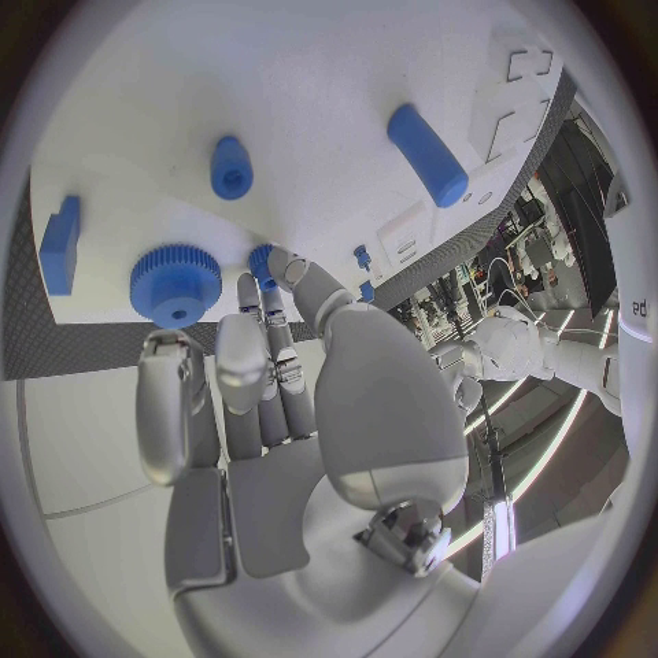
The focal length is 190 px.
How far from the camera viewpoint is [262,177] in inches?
2.71

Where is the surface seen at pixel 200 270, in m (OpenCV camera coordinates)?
(-0.073, -0.028, 0.095)

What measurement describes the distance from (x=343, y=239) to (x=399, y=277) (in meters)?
0.239

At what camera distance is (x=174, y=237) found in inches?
3.00

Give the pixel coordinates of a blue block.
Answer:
(59, 243)

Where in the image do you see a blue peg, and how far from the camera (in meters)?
[232,165], 0.042 meters

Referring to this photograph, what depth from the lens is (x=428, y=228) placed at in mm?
185

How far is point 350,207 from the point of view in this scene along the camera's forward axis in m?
0.121

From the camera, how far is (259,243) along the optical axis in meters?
0.116

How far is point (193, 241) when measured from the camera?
0.284ft

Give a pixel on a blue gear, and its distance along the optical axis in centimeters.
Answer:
[176, 284], 8.7 centimeters

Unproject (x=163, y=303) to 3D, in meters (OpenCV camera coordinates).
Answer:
(-0.091, -0.012, 0.083)

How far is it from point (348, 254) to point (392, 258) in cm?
7.1

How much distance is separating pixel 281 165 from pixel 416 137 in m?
0.057

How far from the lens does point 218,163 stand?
0.139ft

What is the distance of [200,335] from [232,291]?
0.083 meters

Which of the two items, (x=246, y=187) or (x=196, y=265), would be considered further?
(x=196, y=265)

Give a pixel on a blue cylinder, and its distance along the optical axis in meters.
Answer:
(427, 154), 0.053 meters

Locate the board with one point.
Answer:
(315, 82)

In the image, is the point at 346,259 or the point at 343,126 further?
the point at 346,259

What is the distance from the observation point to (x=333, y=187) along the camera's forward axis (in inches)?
3.72

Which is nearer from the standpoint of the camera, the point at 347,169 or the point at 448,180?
the point at 448,180
